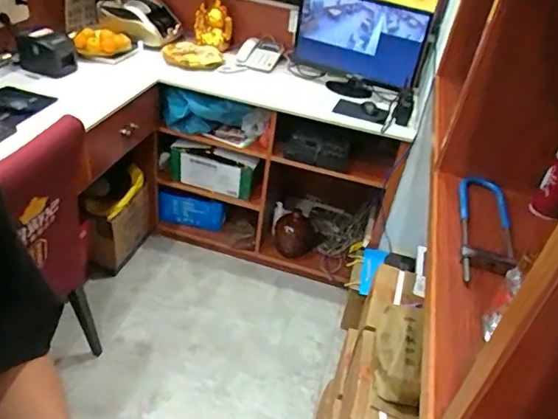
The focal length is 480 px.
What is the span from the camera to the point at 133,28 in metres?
2.033

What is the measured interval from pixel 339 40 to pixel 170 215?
3.574ft

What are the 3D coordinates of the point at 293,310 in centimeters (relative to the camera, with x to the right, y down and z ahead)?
(6.3, 43.6, 207.4)

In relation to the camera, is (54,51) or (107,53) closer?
(54,51)

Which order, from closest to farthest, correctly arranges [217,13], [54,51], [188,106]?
[54,51] < [188,106] < [217,13]

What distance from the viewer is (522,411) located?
0.433 meters

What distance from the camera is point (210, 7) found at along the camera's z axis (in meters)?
2.082

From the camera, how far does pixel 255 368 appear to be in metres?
1.763

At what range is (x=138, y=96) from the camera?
1916 millimetres

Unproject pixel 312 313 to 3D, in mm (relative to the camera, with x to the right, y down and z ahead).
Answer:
(145, 444, 2066)

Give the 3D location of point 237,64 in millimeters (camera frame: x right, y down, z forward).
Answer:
(-174, -609, 2026)

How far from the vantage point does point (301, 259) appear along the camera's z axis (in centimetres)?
215.3

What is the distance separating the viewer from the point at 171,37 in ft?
6.698

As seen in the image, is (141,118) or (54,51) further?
(141,118)

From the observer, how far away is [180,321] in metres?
1.924

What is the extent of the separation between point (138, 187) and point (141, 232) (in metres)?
0.195

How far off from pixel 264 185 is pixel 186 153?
0.363 metres

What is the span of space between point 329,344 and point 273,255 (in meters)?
0.468

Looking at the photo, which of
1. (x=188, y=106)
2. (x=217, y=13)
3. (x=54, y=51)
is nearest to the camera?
(x=54, y=51)

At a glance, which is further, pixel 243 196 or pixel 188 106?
pixel 243 196

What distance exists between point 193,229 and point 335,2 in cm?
117.2

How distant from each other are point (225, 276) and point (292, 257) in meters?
0.314

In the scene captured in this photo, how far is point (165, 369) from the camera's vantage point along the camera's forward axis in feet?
5.751
